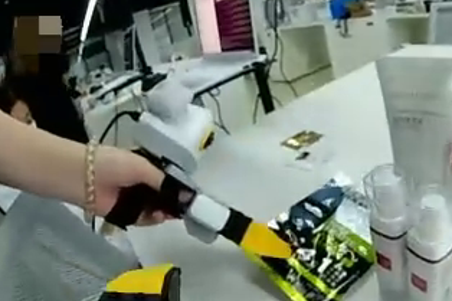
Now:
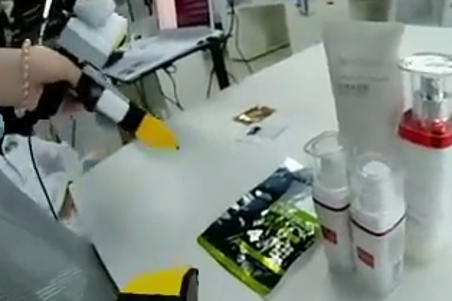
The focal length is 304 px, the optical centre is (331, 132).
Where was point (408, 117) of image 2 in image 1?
out of view
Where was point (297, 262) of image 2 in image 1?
[351, 287]
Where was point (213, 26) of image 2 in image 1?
[258, 51]
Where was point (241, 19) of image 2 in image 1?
[284, 42]
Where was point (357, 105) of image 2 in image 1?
[412, 138]
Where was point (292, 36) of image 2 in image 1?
[333, 57]
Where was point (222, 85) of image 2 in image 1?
[267, 109]
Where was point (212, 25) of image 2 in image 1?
[256, 49]
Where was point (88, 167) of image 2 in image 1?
hidden
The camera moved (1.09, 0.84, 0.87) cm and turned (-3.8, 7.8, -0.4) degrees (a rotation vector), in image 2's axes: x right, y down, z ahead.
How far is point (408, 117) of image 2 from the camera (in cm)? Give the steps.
Match in image 1: out of view, so can't triangulate
Depth by eye ~ 19.2 cm
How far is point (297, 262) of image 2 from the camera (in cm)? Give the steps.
Match in image 1: (351, 287)
Lens distortion: too large to triangulate
Depth by eye ~ 25.3 cm
